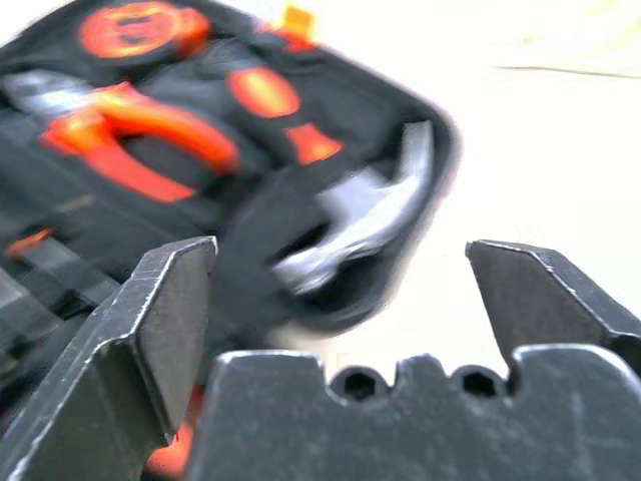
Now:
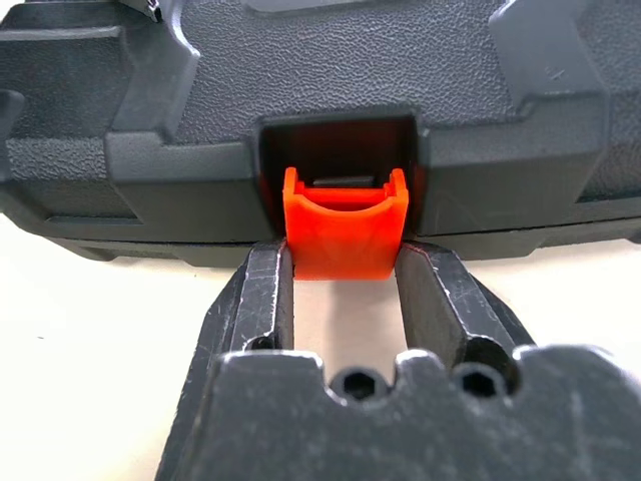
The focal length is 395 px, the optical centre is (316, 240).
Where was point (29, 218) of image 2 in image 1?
out of view
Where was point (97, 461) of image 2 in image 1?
out of view
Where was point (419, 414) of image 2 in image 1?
on the gripper
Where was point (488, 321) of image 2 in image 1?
on the gripper
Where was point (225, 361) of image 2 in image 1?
on the gripper
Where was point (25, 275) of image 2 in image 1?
out of view
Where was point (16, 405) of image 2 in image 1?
out of view
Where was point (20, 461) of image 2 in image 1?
out of view
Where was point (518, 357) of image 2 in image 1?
on the gripper
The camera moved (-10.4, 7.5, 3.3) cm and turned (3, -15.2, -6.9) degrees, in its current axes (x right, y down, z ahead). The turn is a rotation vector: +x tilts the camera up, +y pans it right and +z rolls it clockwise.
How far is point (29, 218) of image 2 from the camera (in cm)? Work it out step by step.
Same point in image 1: out of view, so can't triangulate
Estimated depth ≈ 11.7 cm
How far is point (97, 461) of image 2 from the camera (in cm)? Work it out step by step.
Same point in image 1: out of view, so can't triangulate
Estimated depth ≈ 11.7 cm
